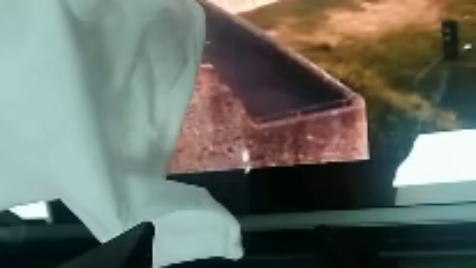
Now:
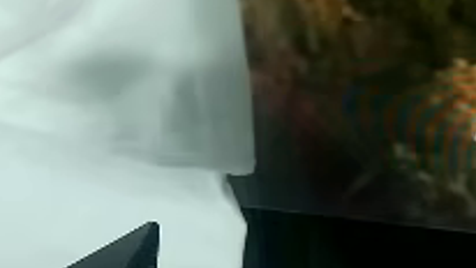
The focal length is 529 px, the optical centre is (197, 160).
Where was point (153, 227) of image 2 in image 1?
on the gripper
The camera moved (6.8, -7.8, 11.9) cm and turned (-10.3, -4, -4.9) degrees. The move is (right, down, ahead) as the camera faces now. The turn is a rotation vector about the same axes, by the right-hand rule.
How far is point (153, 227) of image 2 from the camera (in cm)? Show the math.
Same point in image 1: it moves with the camera, so can't triangulate
Estimated depth ≈ 16.1 cm
